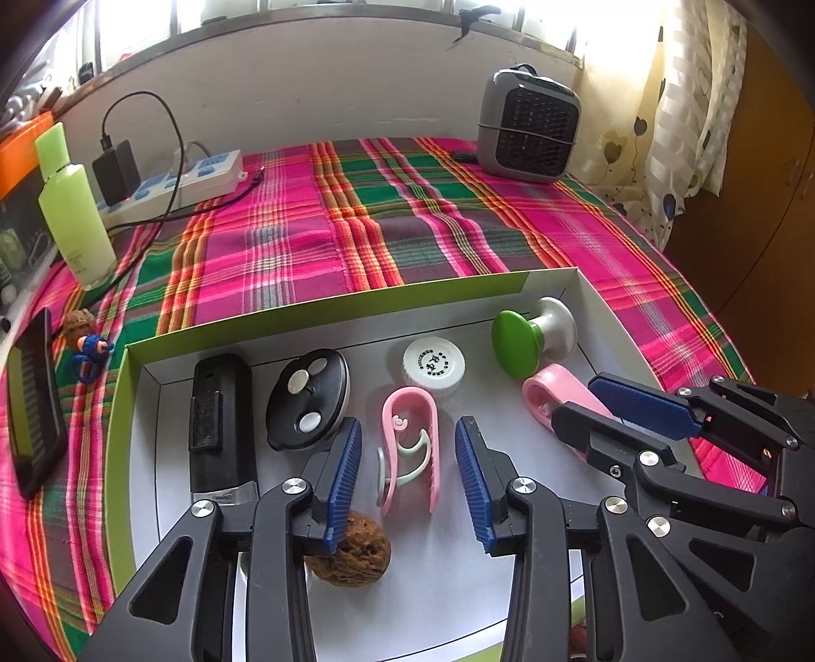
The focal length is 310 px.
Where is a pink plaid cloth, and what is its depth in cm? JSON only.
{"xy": [408, 219], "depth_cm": 22.6}
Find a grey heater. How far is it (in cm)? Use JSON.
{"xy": [527, 132], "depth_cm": 26.0}
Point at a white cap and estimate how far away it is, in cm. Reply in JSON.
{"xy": [433, 364], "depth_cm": 12.9}
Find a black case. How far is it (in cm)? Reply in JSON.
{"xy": [221, 422], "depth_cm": 10.2}
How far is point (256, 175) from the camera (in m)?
0.260
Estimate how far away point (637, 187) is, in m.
0.484
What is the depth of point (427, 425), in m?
0.120
